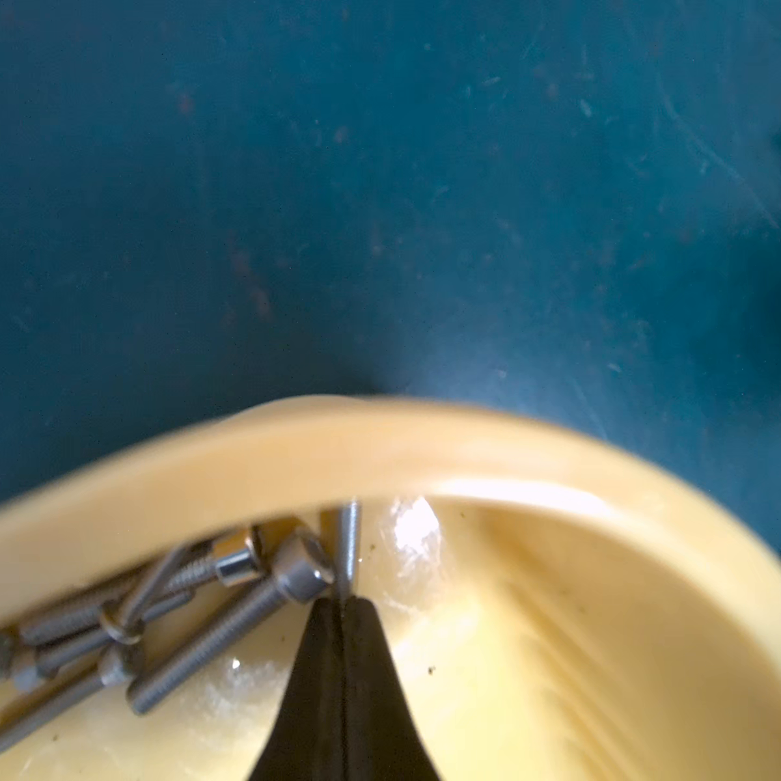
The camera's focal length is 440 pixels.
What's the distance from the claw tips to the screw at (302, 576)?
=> 0.019 m.
